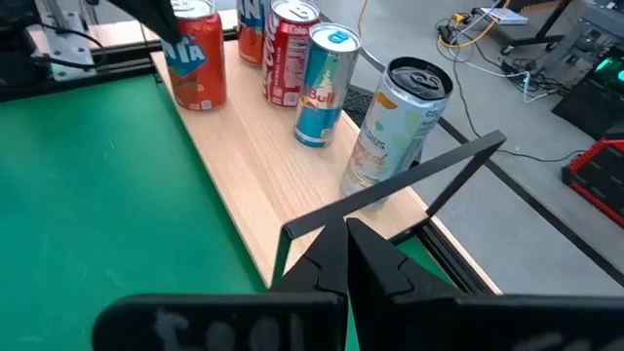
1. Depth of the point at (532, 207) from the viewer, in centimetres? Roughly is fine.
158 centimetres
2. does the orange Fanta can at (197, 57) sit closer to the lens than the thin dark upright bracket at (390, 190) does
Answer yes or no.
No
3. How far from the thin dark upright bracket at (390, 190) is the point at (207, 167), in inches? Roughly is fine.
9 inches
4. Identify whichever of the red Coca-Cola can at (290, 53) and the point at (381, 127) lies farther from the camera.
The red Coca-Cola can at (290, 53)
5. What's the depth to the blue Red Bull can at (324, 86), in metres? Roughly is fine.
0.33 metres
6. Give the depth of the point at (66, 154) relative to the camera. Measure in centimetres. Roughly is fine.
39 centimetres
